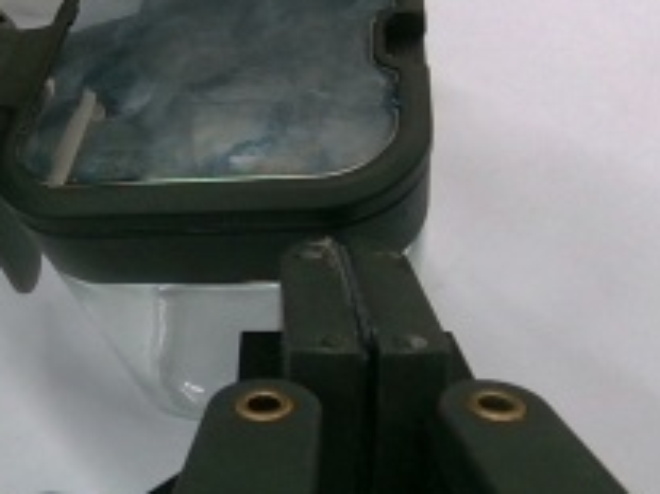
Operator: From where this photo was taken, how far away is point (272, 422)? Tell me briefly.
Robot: Roughly 6.7 centimeters from the viewpoint.
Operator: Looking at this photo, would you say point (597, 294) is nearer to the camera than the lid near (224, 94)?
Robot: No.
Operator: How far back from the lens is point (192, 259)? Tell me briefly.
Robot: Somewhere near 10.1 centimeters.
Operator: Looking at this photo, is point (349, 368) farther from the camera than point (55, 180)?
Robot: No.
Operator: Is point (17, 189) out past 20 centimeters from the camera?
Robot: No.
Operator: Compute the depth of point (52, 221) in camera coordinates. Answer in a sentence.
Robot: Its depth is about 11.2 centimeters.
